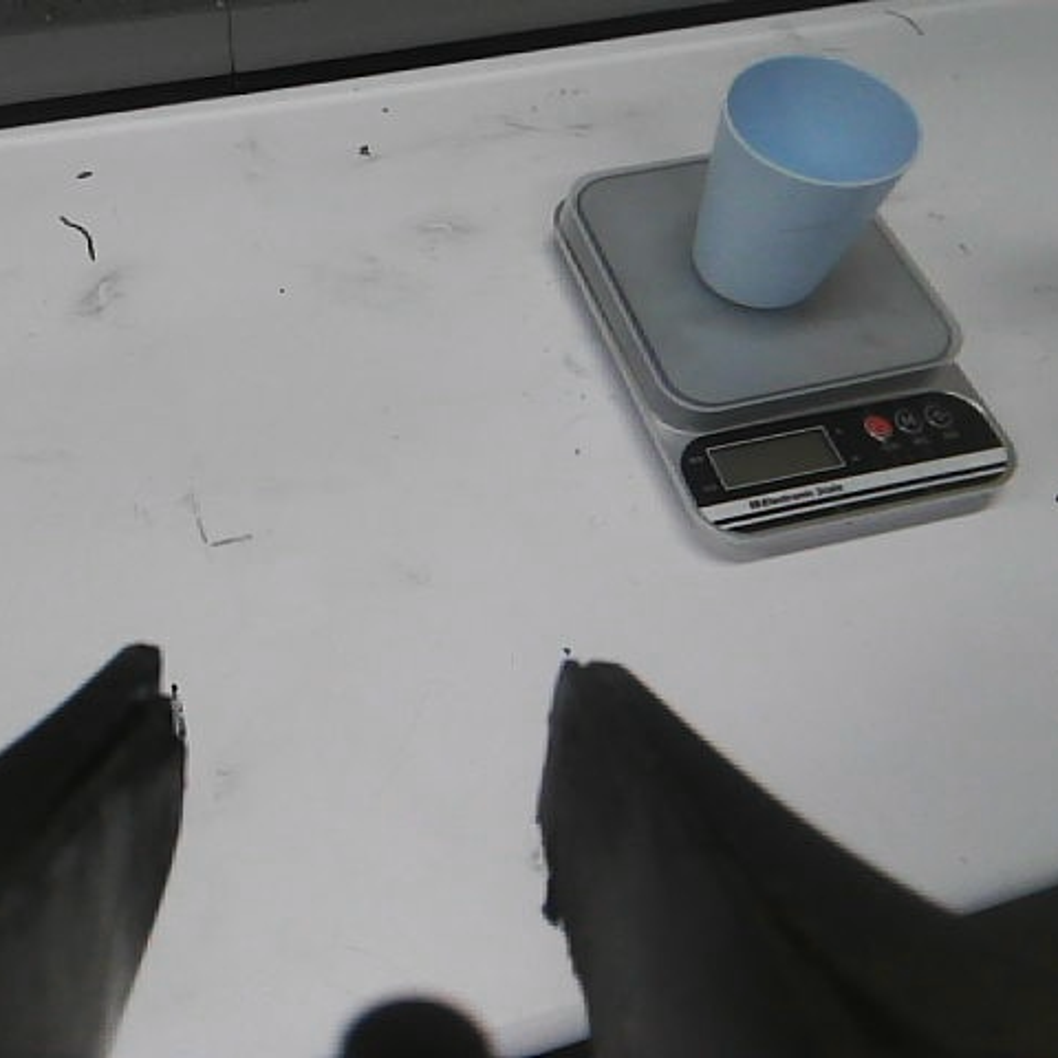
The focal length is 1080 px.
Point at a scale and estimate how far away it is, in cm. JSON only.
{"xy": [818, 419], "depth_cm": 46.4}
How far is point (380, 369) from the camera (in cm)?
49.9
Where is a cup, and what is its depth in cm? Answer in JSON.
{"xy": [818, 137], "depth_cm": 45.2}
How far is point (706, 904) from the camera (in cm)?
8.3
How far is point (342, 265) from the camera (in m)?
0.533
